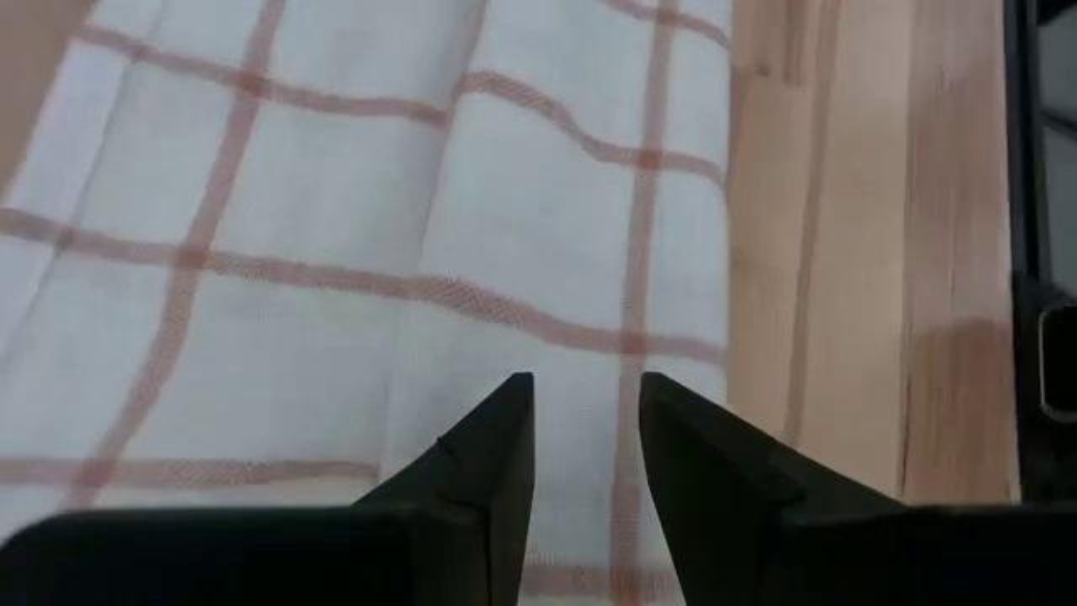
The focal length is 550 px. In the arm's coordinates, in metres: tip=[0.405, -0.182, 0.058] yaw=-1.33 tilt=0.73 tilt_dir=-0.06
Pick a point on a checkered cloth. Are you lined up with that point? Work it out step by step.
Checkered cloth: pixel (364, 202)
Going straight down, the gripper lands at: (550, 426)
Error right in the image ≈ -0.053 m
Error up in the image ≈ 0.062 m
Image right, in the arm's axes = (cos(yaw), sin(yaw)) = (cos(-1.33), sin(-1.33)) = (0.238, -0.971)
Image up, in the arm's axes = (-sin(yaw), cos(yaw)) = (0.971, 0.238)
Move = error right * image right + error up * image up = -0.053 * (0.238, -0.971) + 0.062 * (0.971, 0.238) = (0.048, 0.066) m
Goal = tip + move = (0.405, -0.182) + (0.048, 0.066) = (0.453, -0.116) m
Distance to move = sqrt(0.048^2 + 0.066^2) = 0.082 m
Lined up (within 0.02 m)? 0.082 >= 0.02, so no
